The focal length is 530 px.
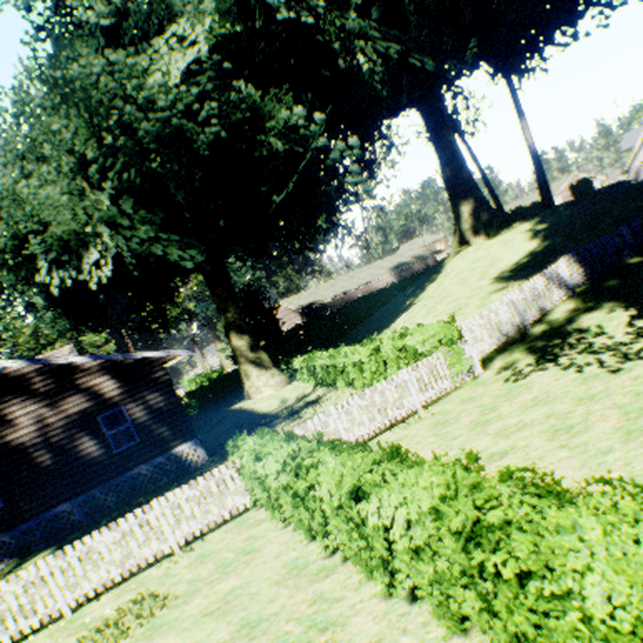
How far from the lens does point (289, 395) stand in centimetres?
2980

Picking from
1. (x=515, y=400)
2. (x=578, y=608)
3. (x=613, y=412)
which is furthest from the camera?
(x=515, y=400)

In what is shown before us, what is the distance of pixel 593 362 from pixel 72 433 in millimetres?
18086

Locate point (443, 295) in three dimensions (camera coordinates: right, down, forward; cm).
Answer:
(664, -127, 2867)

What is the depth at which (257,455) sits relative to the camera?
1054 centimetres

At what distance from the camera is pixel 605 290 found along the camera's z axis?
58.3 feet

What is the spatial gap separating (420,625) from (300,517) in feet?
12.6

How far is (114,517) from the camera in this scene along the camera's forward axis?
62.8 ft

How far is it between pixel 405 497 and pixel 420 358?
11.1 metres

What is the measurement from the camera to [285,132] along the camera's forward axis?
23251 millimetres

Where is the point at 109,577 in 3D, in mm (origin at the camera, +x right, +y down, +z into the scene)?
(-4732, 5759, 11733)

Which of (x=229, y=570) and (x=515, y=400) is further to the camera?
(x=515, y=400)

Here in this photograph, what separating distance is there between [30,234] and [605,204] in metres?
29.3

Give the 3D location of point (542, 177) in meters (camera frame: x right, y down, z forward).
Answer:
(14.69, -9.40, 35.55)

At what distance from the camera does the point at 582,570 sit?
347 cm

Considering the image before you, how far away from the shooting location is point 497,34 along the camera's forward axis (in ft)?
90.3

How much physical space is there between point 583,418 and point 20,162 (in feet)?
87.6

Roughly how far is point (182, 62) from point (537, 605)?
22.3 meters

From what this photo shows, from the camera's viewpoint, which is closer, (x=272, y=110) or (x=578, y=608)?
(x=578, y=608)

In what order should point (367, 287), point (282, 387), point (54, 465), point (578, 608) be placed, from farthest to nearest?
point (367, 287) > point (282, 387) > point (54, 465) > point (578, 608)

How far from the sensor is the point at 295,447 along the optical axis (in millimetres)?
9819

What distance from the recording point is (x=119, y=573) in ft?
38.8
